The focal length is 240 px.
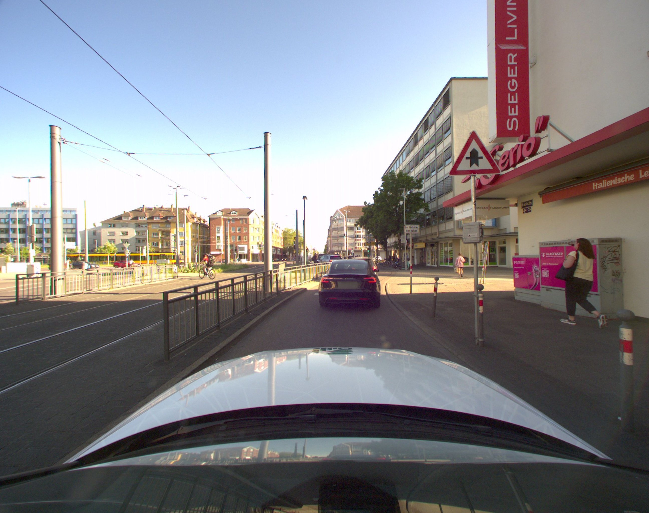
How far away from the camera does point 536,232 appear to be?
7262 mm

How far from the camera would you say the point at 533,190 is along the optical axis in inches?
286

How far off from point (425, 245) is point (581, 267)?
29152 mm

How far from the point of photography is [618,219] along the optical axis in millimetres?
5262

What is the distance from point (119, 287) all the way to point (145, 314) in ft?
26.0

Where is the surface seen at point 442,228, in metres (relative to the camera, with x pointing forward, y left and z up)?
(28.06, -13.16, 3.01)

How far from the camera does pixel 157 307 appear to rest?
7.09 meters

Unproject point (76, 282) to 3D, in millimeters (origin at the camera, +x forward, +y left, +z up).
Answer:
(9586, 9954, -1062)

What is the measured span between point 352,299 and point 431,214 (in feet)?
92.1

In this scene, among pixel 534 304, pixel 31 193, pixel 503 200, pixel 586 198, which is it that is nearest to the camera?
pixel 586 198

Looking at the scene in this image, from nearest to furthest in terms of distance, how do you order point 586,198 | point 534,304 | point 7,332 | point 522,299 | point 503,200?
point 7,332 < point 586,198 < point 534,304 < point 522,299 < point 503,200

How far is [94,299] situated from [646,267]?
15350 mm

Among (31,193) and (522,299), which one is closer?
(522,299)

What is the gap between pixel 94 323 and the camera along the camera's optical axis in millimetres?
5463

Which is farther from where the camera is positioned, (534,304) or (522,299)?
(522,299)

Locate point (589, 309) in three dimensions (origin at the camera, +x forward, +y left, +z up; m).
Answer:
(4.68, -5.02, -1.03)

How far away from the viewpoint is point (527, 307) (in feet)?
21.4

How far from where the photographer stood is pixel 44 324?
17.5ft

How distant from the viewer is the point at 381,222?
90.0ft

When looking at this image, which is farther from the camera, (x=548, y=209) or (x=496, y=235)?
(x=496, y=235)

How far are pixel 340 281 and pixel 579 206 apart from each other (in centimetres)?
628

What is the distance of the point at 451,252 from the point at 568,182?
2176 centimetres

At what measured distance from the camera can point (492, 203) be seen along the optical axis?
319 inches
